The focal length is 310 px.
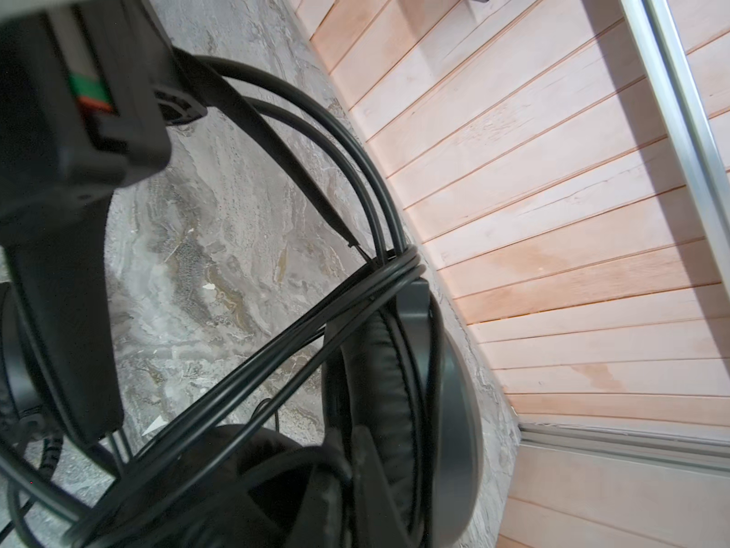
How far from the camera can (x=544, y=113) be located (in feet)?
1.487

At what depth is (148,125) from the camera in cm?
7.0

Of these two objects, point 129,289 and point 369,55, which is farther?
point 369,55

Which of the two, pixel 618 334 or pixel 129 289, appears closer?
pixel 129 289

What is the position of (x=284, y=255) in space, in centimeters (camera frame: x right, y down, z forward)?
(-10.9, -2.3, 40.0)

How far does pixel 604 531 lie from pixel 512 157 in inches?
23.80

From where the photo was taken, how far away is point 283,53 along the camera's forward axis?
0.482 metres

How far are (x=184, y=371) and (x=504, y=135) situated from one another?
52.9cm

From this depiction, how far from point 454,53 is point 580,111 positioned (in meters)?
0.193

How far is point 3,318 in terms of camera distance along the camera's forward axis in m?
0.161

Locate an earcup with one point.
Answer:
(402,403)

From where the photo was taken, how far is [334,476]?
73 mm

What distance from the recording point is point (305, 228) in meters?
0.433

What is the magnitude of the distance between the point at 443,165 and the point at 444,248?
0.157 metres

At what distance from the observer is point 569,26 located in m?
0.397

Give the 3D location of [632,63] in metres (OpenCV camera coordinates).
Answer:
(0.320, -0.237, 0.388)

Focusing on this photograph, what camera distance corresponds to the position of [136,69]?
2.79 inches

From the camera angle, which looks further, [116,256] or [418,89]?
[418,89]
